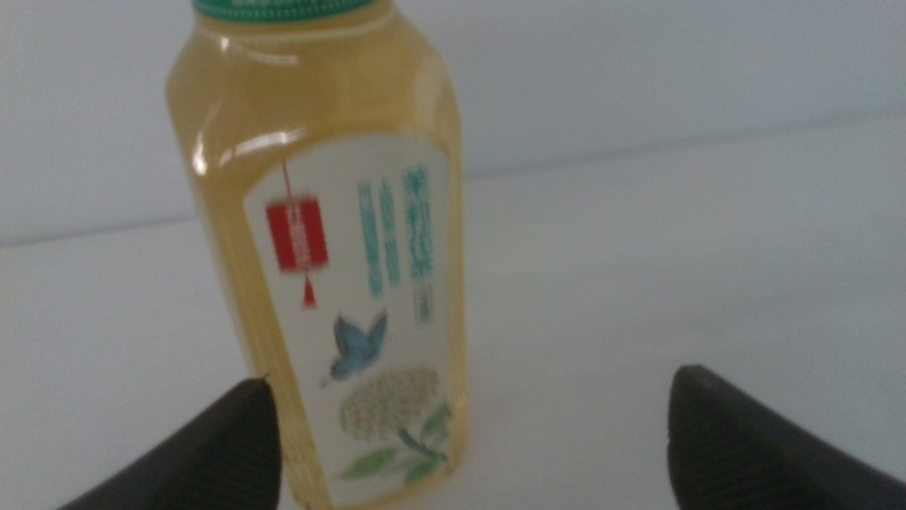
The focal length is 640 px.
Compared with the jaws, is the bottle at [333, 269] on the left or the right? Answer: Left.
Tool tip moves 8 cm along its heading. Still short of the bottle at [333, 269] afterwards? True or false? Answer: False.
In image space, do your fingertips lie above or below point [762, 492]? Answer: Above.
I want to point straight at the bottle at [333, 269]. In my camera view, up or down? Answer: Up.
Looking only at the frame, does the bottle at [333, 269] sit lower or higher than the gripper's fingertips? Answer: Higher.
